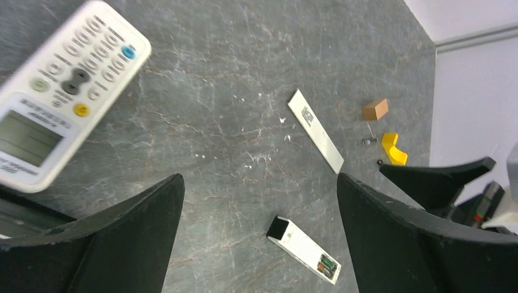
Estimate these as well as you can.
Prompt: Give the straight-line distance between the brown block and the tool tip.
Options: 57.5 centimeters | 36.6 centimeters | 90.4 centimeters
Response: 36.6 centimeters

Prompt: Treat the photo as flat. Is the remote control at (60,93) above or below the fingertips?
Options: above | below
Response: above

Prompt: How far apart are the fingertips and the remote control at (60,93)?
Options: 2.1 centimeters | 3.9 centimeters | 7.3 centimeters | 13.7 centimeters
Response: 13.7 centimeters

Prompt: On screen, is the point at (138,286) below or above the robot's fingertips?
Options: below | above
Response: below

